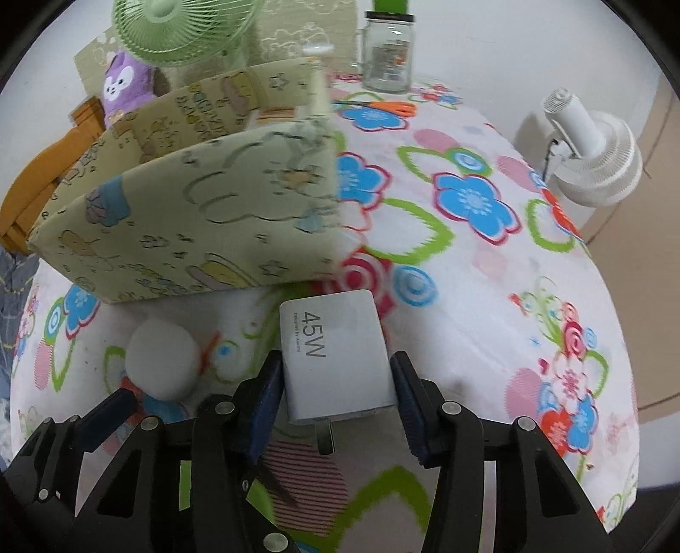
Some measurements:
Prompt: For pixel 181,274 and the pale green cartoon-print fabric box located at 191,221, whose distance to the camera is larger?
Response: pixel 181,274

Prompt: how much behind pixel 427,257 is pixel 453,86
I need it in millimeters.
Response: 236 millimetres

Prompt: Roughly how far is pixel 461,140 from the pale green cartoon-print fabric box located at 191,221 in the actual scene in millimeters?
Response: 284 millimetres

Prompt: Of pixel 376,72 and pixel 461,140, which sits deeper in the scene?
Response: pixel 376,72

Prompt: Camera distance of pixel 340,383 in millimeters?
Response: 99 millimetres

